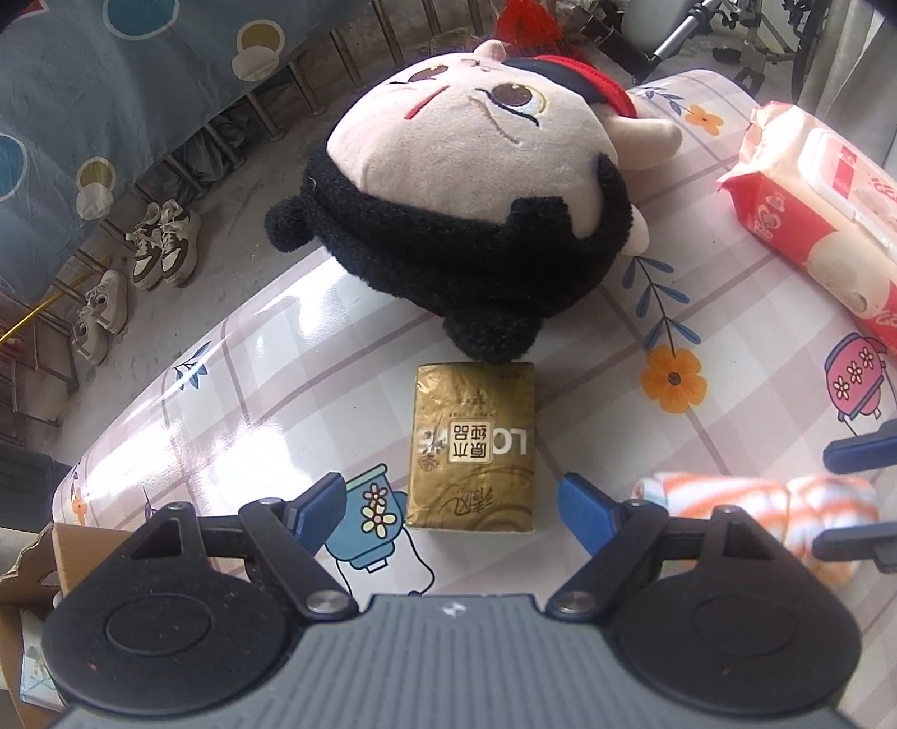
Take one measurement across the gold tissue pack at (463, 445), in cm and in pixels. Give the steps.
Real size: about 4.7 cm
Edges: (412, 445), (534, 447)
Size in the image = sqrt((534 - 412)^2 + (447 - 445)^2) = 122 px
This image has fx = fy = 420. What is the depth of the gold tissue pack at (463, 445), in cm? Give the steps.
Depth = focal length * real size / size in the image = 420 * 4.7 / 122 = 16.2 cm
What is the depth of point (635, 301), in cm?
19.9
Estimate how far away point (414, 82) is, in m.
0.145
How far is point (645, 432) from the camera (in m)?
0.179
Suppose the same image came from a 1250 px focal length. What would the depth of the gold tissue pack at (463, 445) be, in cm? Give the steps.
Depth = focal length * real size / size in the image = 1250 * 4.7 / 122 = 48.2 cm
